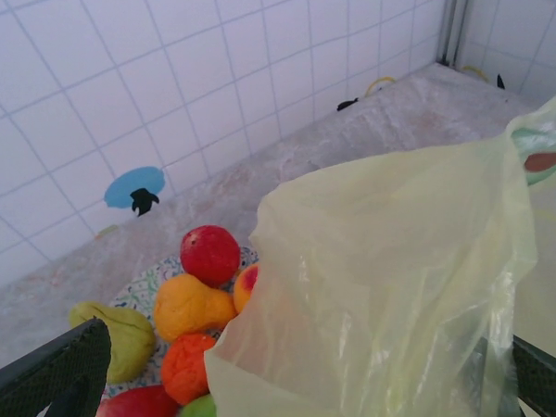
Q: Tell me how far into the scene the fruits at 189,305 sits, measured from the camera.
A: 0.340 m
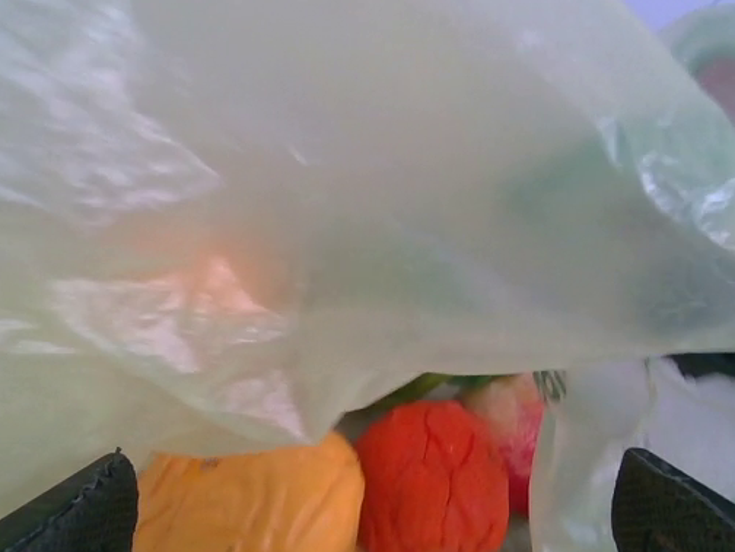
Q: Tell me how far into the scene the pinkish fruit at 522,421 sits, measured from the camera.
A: 0.221 m
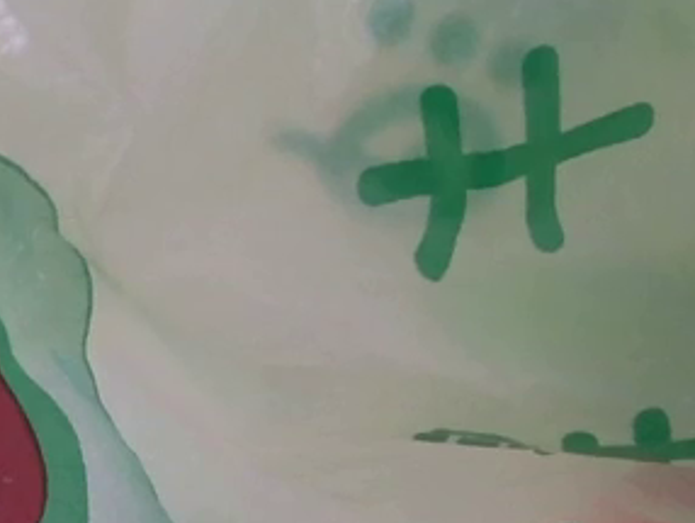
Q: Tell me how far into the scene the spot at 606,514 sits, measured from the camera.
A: 0.165 m
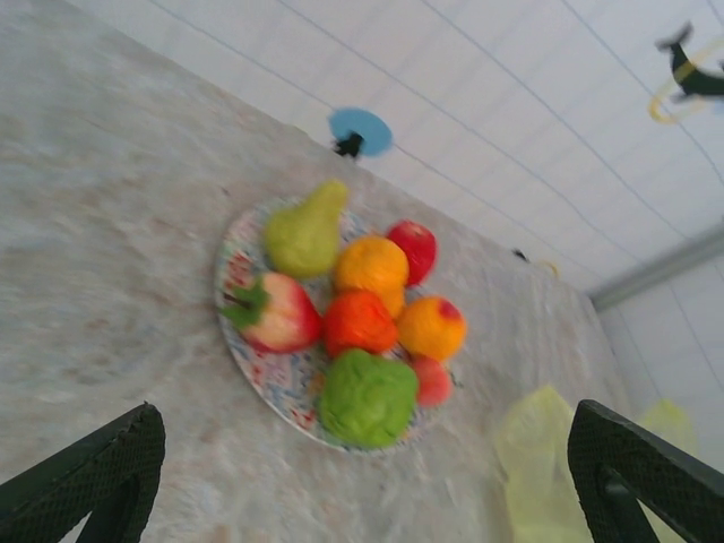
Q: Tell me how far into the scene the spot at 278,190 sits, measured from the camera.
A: 0.451 m
